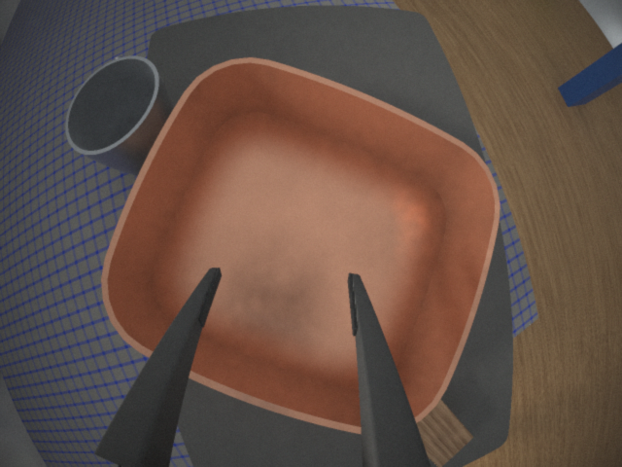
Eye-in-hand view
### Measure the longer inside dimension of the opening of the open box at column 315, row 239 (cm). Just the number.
26.0

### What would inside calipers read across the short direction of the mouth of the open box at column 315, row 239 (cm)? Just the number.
22.9

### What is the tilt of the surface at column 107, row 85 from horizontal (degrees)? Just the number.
86

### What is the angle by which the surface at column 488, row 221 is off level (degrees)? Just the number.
89

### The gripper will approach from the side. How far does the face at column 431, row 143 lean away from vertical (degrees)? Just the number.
0

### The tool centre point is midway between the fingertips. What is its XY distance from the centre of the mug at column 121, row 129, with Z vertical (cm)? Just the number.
20.7

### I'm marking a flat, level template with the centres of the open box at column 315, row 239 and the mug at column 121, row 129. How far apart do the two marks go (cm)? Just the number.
21.0

